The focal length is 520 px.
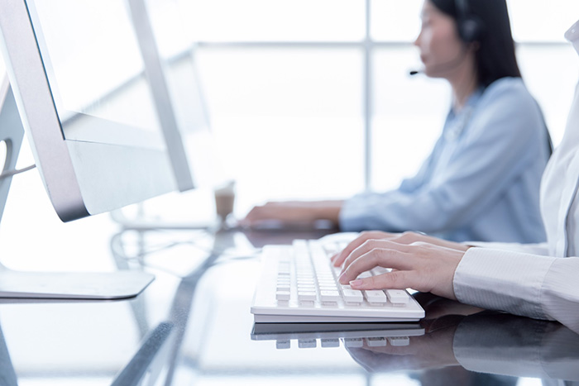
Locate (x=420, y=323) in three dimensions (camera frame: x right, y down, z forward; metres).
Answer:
(0.13, 0.13, 0.51)

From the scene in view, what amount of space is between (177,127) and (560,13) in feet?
9.82

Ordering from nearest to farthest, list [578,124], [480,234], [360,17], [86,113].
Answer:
[86,113] → [578,124] → [480,234] → [360,17]

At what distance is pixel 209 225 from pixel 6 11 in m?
0.92

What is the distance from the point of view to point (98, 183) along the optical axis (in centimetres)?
54

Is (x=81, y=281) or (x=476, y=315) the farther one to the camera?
(x=81, y=281)

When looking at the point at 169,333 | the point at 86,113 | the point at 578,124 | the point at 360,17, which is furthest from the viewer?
the point at 360,17

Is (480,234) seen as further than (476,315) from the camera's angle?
Yes

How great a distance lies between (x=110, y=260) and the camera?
0.86m

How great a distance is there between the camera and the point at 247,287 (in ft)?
2.23

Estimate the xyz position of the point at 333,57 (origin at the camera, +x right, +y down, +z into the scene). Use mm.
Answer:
(281, -861, 3285)

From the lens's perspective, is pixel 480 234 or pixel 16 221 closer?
pixel 16 221

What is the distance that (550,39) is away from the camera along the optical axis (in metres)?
3.13

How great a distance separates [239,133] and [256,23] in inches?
29.4

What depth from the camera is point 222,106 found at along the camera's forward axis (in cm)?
354

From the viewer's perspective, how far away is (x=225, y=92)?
351 cm

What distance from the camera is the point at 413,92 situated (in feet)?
11.5

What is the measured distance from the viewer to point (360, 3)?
3.11 meters

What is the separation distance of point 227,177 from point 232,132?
7.07 feet

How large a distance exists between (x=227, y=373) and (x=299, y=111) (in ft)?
10.9

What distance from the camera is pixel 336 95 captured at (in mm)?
3518

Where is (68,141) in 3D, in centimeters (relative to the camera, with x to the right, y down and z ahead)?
(-21, -5, 49)

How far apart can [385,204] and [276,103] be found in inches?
92.6
